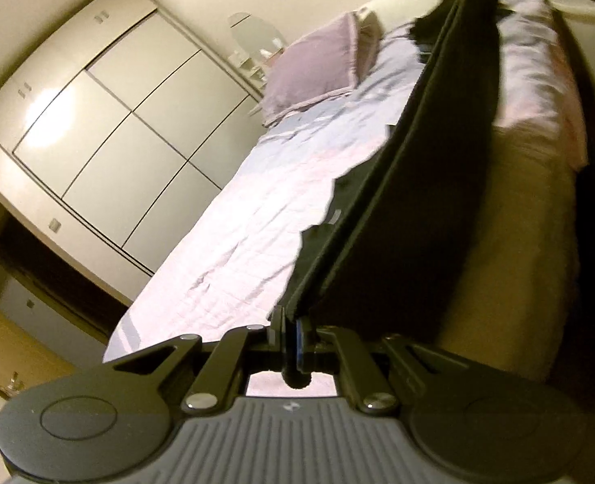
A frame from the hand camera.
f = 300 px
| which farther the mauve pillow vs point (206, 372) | the mauve pillow |
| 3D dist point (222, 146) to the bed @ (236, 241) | 169 cm |
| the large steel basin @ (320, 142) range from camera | not in this picture |
